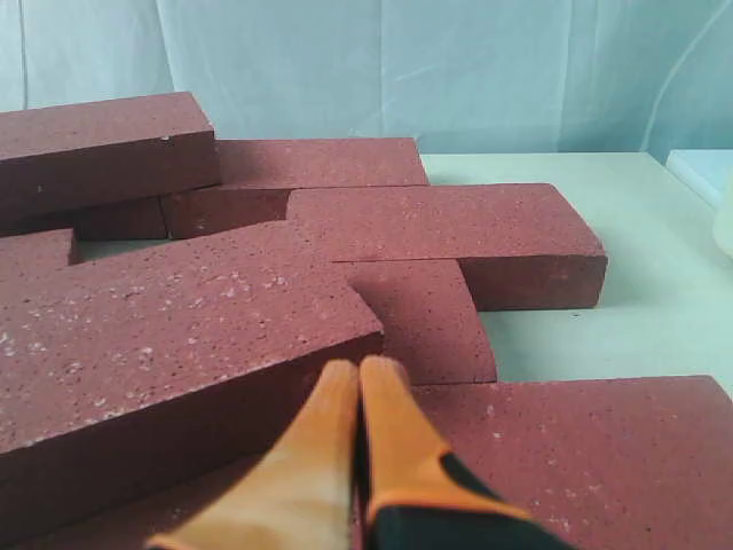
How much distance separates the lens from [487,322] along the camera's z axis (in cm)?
42.5

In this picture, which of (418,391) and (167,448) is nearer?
(167,448)

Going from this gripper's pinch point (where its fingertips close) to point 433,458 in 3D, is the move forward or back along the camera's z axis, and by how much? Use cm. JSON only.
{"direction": "back", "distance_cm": 4.0}

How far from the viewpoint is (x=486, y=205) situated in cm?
47.2

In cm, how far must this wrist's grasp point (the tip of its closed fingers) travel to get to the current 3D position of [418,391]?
18.5

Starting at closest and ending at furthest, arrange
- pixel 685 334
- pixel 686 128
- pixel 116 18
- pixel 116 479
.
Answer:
pixel 116 479 < pixel 685 334 < pixel 116 18 < pixel 686 128

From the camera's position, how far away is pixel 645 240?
52.6 centimetres

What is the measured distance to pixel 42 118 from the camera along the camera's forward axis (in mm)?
492

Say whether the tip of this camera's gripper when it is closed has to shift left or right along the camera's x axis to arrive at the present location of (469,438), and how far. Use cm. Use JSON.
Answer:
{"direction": "right", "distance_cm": 5.1}

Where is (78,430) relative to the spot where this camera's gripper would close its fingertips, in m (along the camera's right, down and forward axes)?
(-0.107, 0.035, 0.093)

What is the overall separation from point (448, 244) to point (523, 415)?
16.2 cm

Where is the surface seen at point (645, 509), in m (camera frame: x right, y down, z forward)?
(0.120, 0.111, 0.244)

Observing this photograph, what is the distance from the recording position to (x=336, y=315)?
10.48 inches

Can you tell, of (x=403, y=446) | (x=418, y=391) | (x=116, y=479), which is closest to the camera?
(x=403, y=446)

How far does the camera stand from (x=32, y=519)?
226 millimetres

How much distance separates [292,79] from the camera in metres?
0.674

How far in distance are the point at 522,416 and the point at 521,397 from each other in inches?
0.51

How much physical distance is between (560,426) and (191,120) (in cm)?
38.1

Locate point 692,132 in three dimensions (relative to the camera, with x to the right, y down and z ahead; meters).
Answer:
(0.409, -0.149, 0.712)

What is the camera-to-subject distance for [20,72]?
66.6 cm

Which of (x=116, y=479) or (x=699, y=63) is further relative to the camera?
(x=699, y=63)

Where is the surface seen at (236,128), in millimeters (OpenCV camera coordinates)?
(-160, -153, 707)

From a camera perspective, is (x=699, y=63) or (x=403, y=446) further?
(x=699, y=63)

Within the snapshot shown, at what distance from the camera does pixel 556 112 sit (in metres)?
0.698

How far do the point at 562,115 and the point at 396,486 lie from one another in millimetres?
700

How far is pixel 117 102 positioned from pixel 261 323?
367 millimetres

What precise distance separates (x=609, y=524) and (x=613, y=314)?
0.223 metres
